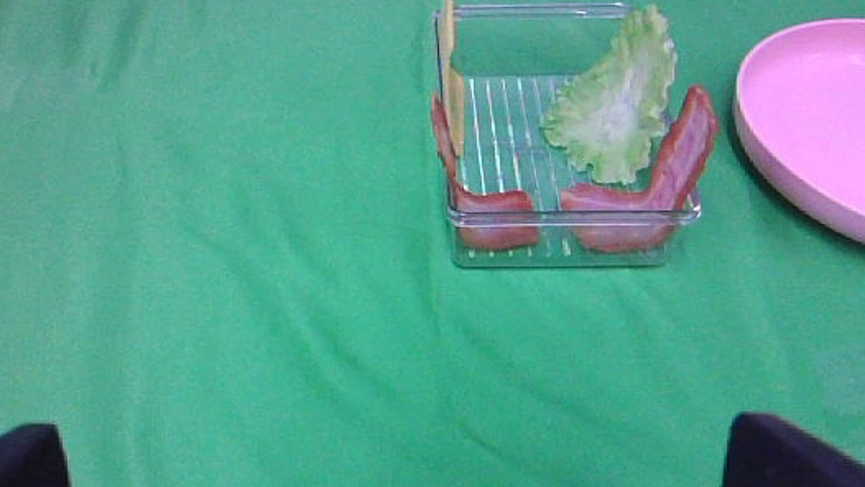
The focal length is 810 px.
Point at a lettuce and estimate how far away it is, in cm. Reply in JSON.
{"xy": [604, 117], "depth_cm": 52.6}
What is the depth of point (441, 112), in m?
0.456
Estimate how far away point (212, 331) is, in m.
0.431
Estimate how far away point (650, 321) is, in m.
0.439
